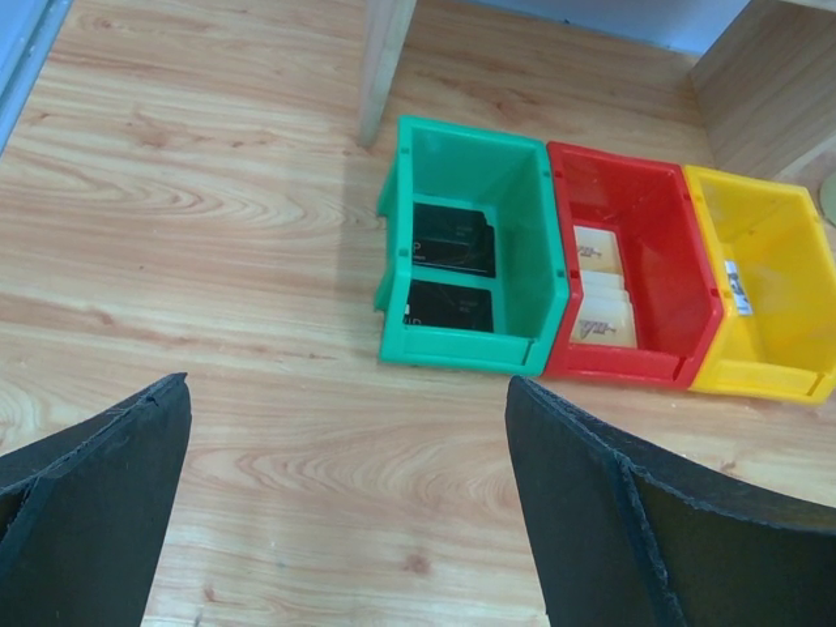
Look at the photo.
To grab the black credit card seen at x=451, y=231, do I steer left or right? right
How far does the TCP still need to travel forward to reach the level of the black credit card seen at x=451, y=231? around 27.8 cm
